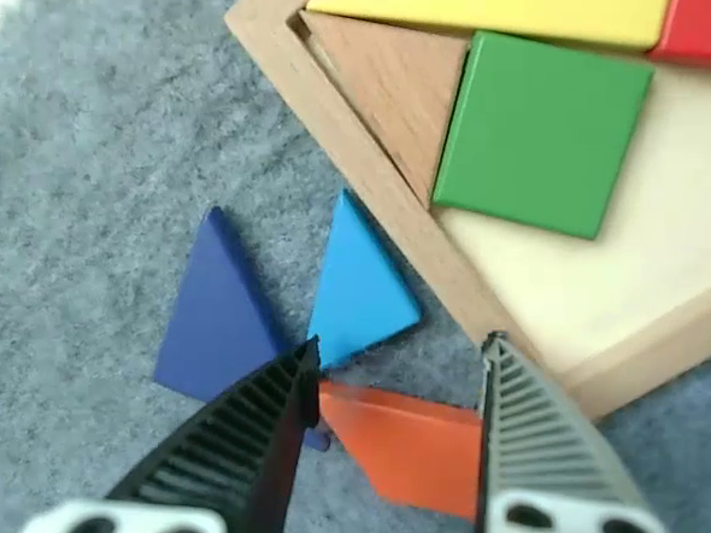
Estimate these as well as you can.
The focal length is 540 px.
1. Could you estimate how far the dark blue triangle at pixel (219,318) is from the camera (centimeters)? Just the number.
13.0
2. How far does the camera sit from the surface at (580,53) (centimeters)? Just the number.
10.6
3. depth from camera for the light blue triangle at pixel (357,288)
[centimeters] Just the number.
12.5
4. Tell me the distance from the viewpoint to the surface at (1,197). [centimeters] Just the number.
14.0
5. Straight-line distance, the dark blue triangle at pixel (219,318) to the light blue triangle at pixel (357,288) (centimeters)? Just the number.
3.4
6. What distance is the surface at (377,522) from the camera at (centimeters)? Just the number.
15.1
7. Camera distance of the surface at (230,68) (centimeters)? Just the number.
12.4
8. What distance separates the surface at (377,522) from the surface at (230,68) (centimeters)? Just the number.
12.4
